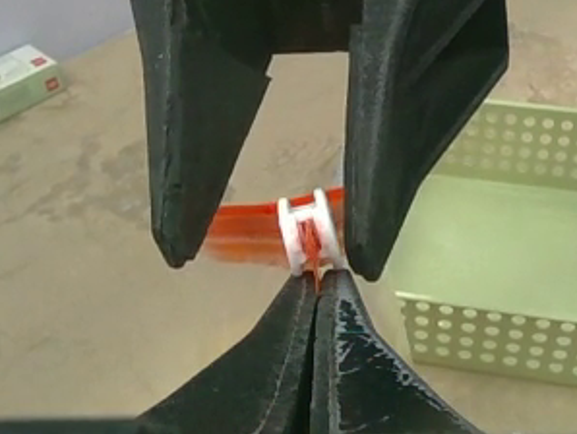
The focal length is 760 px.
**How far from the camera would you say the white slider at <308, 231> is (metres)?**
0.139 metres.

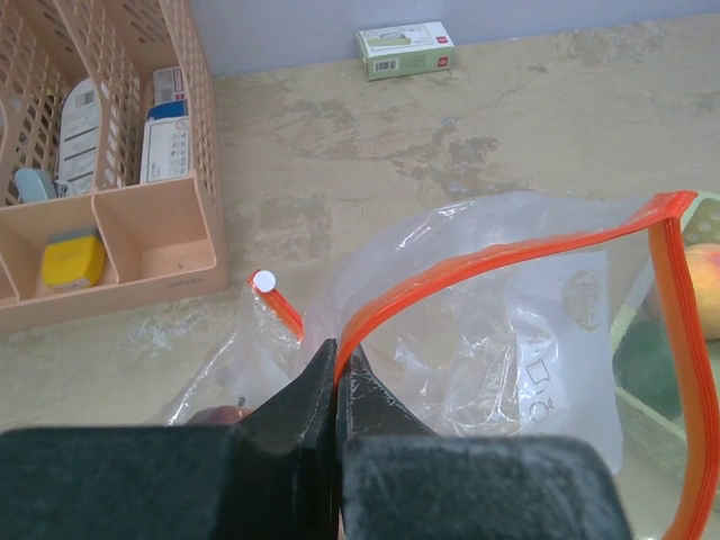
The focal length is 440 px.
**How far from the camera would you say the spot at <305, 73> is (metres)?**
0.560 metres.

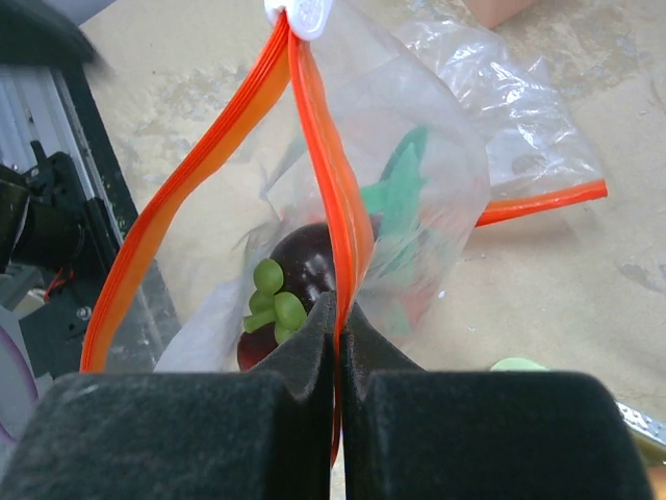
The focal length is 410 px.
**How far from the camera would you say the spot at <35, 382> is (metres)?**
0.407 metres.

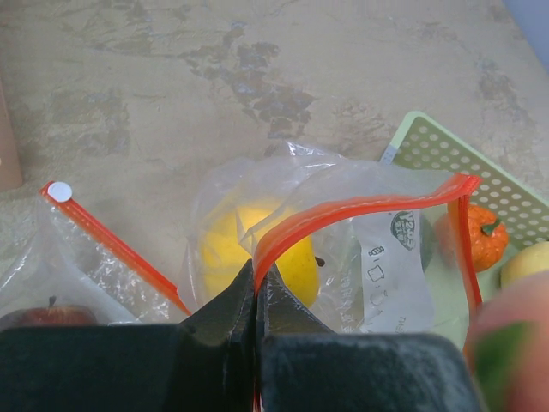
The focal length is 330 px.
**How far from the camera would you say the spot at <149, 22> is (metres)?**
0.406 metres.

